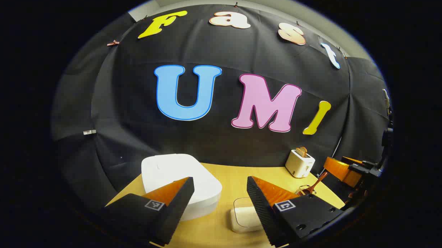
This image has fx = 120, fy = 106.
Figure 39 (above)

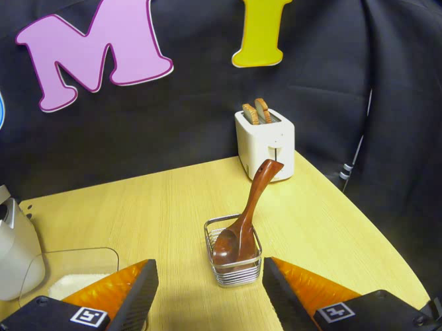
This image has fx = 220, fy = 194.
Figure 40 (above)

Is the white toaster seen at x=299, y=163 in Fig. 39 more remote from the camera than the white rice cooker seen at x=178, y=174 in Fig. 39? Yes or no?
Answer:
yes
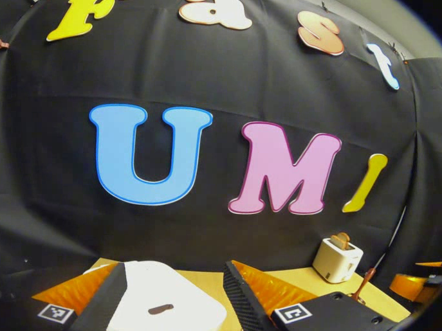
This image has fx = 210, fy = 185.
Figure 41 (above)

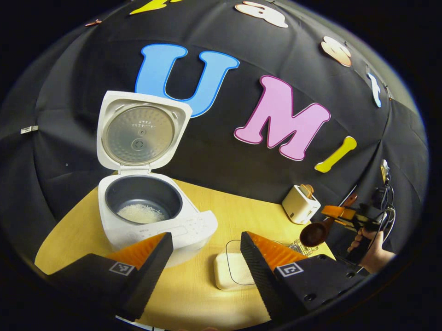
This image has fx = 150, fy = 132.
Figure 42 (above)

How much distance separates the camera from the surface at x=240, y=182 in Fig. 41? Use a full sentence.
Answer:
The camera is 573 mm from the surface at x=240, y=182 in Fig. 41.
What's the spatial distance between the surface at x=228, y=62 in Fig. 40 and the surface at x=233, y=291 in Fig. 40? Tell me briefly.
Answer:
I get 579 mm.
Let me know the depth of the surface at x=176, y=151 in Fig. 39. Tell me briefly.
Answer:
Depth: 660 mm.
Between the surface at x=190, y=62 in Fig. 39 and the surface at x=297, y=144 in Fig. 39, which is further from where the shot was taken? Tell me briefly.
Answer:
The farther one is the surface at x=297, y=144 in Fig. 39.
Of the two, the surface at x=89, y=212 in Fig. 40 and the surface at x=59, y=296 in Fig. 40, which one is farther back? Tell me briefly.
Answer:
The more distant is the surface at x=89, y=212 in Fig. 40.
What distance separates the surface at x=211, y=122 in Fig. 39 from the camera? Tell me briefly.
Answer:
Maybe 562 mm.
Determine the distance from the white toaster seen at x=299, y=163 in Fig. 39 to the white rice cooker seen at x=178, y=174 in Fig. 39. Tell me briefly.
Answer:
Approximately 681 mm.
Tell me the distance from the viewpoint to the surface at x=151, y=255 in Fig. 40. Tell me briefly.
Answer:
Roughly 374 mm from the viewpoint.
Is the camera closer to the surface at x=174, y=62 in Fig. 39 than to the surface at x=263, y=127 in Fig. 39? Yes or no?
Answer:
yes
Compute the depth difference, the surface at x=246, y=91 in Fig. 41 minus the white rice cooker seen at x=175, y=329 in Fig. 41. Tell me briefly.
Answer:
Roughly 291 mm farther from the camera.
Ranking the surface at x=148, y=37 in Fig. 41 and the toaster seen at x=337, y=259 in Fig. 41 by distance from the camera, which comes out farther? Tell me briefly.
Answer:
The toaster seen at x=337, y=259 in Fig. 41 lies farther out.
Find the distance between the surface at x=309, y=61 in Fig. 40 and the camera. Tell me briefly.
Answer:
About 534 mm from the camera.
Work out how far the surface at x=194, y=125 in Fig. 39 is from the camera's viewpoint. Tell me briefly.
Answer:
570 mm from the camera.
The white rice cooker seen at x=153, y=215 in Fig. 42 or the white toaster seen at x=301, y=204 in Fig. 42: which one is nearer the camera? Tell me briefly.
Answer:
Looks like the white rice cooker.
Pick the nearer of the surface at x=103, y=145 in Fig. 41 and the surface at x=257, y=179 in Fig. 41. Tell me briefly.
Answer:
The surface at x=103, y=145 in Fig. 41, I think.
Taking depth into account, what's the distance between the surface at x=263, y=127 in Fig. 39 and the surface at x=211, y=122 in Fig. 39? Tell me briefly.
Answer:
Close to 266 mm.
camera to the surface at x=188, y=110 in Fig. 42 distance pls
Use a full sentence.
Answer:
The camera is 368 mm from the surface at x=188, y=110 in Fig. 42.
